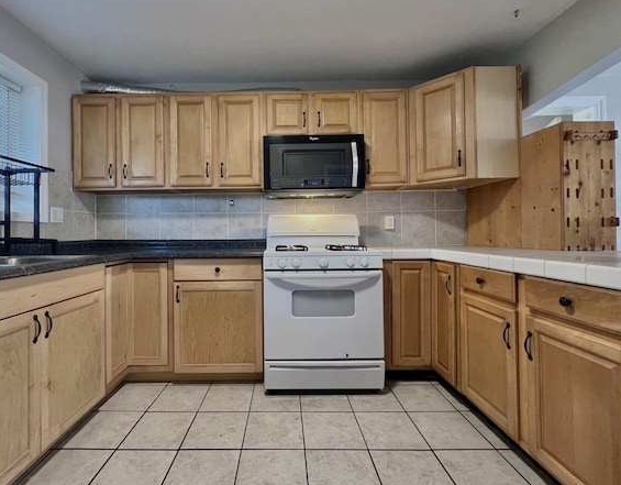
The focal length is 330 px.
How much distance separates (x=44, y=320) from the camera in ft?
4.32

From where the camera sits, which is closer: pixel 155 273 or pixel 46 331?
pixel 46 331

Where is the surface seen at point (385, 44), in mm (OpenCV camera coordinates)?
(491, -1314, 2183)

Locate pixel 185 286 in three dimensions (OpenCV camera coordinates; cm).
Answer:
(-83, 29, 214)

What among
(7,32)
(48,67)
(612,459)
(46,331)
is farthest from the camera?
(48,67)

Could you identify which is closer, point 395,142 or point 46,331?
point 46,331

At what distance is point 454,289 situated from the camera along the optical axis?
1996mm

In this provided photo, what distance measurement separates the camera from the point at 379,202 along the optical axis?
2779 mm

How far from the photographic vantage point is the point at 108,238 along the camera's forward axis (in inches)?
104

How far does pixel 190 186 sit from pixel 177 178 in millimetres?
112

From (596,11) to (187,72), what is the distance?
2.51 meters

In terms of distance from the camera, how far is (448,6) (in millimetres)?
1830

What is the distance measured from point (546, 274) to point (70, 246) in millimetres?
2786

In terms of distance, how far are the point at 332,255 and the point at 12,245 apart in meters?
1.80

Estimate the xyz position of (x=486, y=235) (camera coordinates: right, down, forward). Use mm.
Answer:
(1320, -54, 2565)

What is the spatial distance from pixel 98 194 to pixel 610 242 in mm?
3500

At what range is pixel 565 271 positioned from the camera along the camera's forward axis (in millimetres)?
1194

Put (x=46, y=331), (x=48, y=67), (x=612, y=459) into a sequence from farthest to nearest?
1. (x=48, y=67)
2. (x=46, y=331)
3. (x=612, y=459)

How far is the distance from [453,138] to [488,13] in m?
0.70

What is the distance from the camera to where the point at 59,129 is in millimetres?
2216

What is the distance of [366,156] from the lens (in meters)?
2.45

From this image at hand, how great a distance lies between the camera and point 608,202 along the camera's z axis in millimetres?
1936

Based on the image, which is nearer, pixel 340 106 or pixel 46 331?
pixel 46 331
